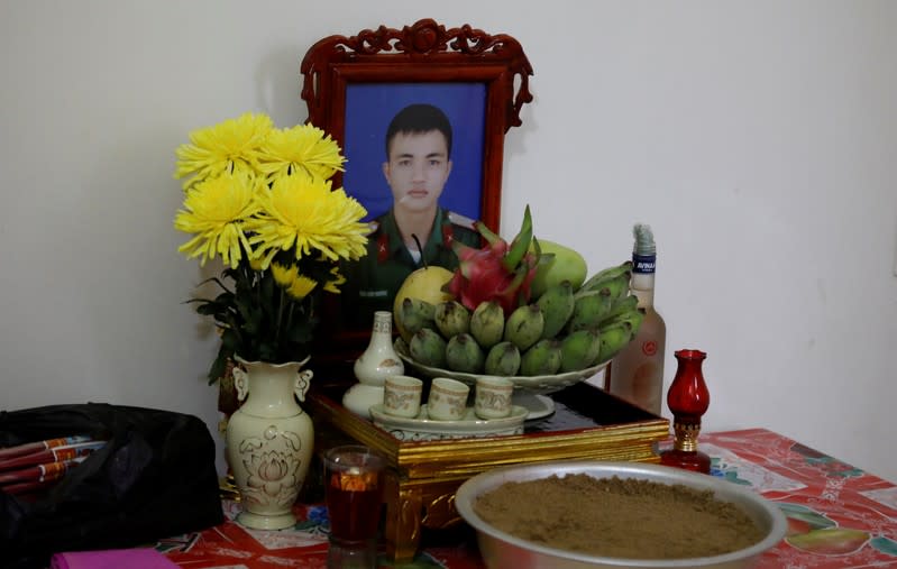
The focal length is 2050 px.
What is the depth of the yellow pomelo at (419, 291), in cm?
240.7
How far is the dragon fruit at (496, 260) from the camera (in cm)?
234.9
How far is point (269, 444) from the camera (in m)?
2.279
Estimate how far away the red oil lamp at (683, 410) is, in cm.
248.5
